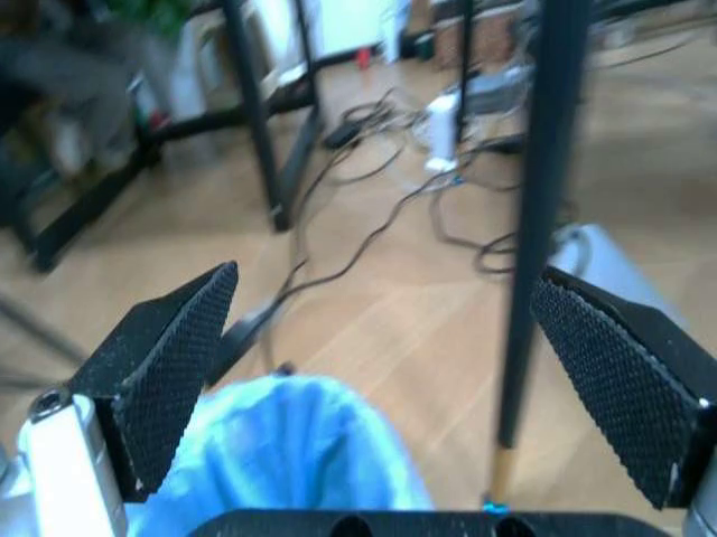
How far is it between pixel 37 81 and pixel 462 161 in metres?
1.477

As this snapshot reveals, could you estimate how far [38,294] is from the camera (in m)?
1.136

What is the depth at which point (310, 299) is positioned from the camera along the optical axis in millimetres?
847

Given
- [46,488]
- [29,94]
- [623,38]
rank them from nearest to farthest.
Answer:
[46,488]
[29,94]
[623,38]

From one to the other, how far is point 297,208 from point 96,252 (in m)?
0.738

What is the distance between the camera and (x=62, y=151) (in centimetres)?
139.7

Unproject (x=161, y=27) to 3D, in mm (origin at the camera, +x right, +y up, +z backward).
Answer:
(-1078, 994, -1975)

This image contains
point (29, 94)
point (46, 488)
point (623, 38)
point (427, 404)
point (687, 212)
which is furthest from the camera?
point (623, 38)

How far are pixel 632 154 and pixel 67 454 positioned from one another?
125.7 centimetres

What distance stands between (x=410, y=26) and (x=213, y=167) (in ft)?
4.271

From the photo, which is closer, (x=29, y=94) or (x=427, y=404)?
(x=427, y=404)

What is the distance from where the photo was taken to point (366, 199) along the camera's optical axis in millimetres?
1114

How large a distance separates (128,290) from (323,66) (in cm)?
188.7

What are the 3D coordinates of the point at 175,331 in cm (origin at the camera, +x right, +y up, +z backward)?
(-4.6, -1.2, -9.1)

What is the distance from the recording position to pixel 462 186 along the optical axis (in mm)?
1059

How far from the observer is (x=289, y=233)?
1.075 m

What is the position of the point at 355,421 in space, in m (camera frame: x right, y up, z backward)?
(-0.002, -0.099, -0.313)

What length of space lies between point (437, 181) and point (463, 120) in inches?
6.44

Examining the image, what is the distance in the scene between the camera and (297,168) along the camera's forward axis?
1.228 meters

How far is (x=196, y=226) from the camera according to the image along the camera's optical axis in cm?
123.8

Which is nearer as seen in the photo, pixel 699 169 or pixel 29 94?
pixel 699 169

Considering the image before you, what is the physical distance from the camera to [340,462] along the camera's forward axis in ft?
1.156

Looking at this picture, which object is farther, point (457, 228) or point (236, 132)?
point (236, 132)
